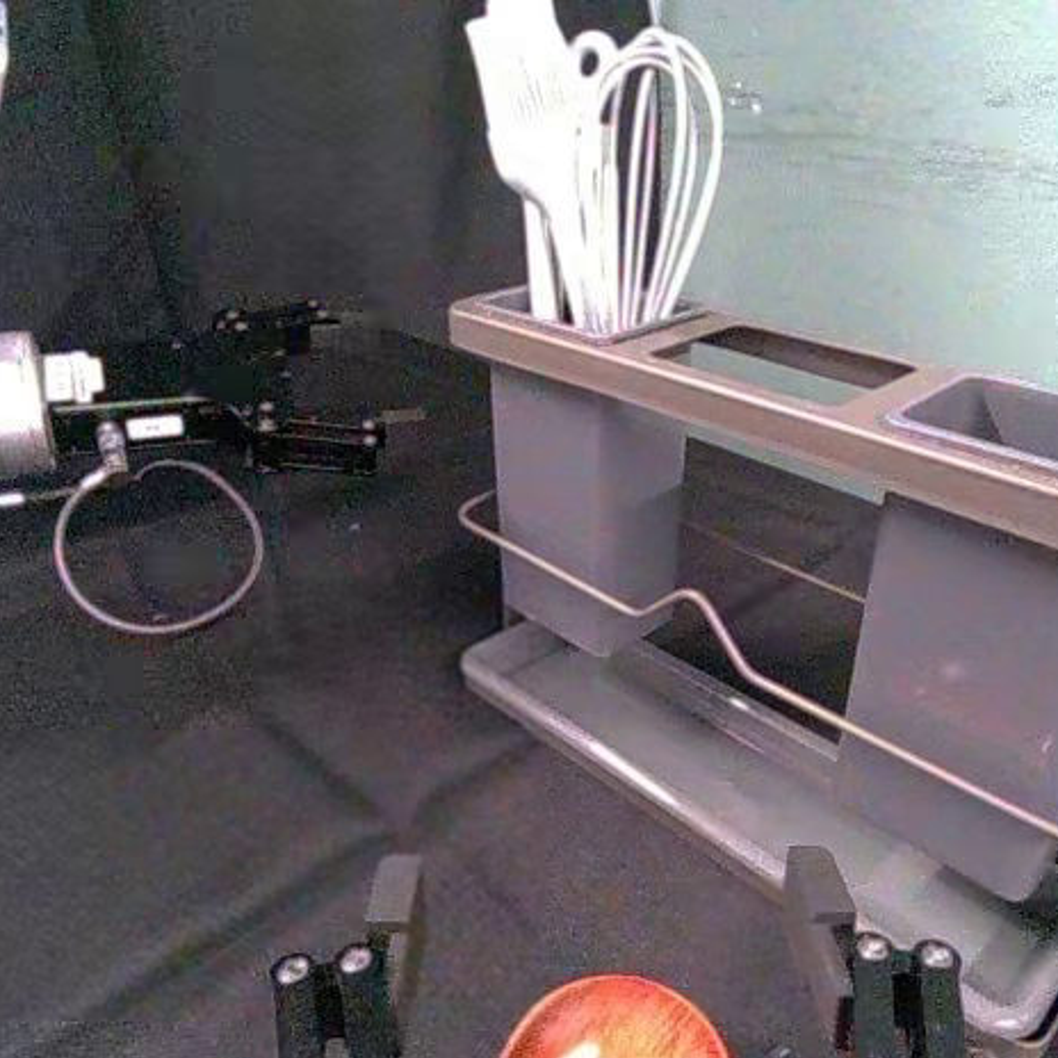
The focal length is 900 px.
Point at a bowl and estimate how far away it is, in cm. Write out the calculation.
Location: (614, 1027)
Edges: (513, 1030), (707, 1019)
Apparent size = sqrt((707 - 513)^2 + (1030 - 1019)^2) = 194 px
Physical size ≈ 5.0 cm
Distance from the camera = focal length * physical size / apparent size = 900 * 5.0 / 194 = 23.2 cm
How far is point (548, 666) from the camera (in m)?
0.388
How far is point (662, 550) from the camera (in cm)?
32.7
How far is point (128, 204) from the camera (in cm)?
67.7
